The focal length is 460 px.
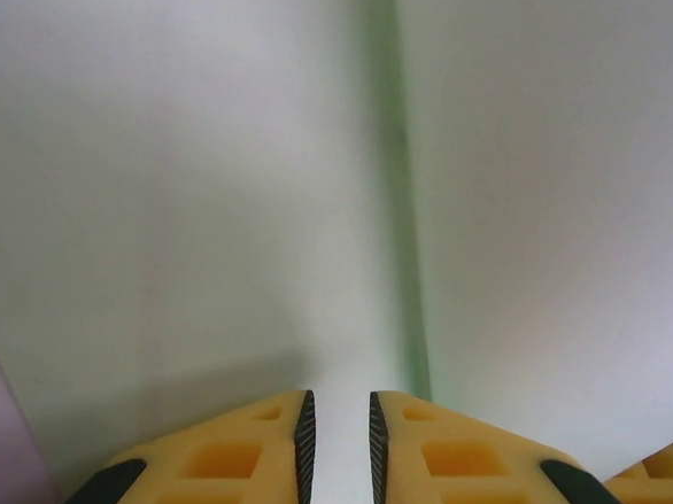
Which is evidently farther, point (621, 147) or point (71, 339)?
point (621, 147)

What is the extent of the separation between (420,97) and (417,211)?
29 mm

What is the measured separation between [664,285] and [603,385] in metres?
0.03

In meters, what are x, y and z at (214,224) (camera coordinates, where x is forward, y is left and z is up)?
(0.079, 0.021, 0.005)

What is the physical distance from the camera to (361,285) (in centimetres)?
11.1

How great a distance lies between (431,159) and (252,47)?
1.97 inches

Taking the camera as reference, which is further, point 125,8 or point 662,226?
point 662,226

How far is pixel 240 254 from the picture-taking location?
8.3 centimetres

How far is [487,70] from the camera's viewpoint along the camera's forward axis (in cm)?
10.2

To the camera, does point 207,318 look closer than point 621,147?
Yes

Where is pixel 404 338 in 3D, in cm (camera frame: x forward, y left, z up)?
(12.9, -1.9, -2.4)

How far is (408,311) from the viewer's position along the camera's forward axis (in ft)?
0.42

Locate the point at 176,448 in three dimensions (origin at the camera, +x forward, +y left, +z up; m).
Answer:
(0.067, 0.024, -0.029)

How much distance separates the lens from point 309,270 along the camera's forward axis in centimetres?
9.7

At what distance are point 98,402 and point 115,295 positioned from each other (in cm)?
1.6

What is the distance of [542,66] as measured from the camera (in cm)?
10.0

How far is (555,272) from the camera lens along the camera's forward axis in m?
0.11

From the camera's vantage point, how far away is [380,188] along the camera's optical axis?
0.368ft

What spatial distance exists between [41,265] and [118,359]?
1.8cm

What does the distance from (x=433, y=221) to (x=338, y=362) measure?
4.2 centimetres

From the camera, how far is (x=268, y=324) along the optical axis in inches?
3.52
